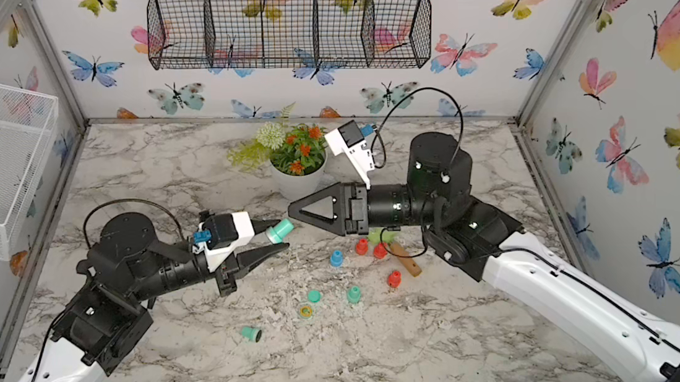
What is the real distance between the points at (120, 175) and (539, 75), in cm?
105.9
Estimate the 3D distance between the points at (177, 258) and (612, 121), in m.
0.907
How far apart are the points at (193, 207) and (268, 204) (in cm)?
17.1
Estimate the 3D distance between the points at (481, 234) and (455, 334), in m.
0.432
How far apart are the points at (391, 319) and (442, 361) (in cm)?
11.3
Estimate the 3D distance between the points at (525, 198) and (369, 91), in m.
0.450
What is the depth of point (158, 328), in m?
0.890
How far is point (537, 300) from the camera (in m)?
0.496
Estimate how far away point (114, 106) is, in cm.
124.5
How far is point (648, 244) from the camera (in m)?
0.848
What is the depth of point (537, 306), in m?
0.502
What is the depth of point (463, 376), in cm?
83.6
